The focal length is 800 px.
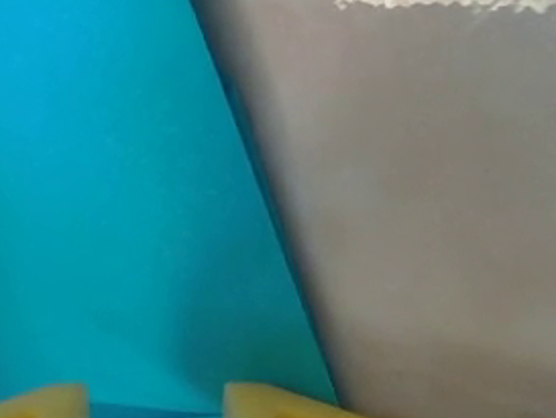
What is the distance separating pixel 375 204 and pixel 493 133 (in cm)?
1.5

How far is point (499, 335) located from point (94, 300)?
58mm

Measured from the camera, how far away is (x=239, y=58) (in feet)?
0.298

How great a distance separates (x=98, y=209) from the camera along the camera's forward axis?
0.358ft

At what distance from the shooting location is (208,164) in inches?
3.77

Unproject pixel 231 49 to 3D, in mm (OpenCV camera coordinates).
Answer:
(-5, -18, 91)

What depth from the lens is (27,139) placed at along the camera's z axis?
0.372 feet

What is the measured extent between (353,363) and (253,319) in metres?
0.013

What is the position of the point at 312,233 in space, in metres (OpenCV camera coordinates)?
(0.003, 0.002, 0.090)

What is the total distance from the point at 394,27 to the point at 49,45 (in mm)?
50

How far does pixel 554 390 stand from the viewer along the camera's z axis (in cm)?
7.7

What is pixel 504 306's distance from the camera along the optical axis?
0.078 metres

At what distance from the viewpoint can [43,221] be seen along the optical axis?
0.382 feet

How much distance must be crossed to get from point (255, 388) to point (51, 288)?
0.142 feet

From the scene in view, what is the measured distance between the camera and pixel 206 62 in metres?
0.092

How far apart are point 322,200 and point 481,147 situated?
0.019 meters

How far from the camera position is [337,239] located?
0.289 ft

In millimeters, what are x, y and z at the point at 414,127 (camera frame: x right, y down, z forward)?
(13, -8, 79)
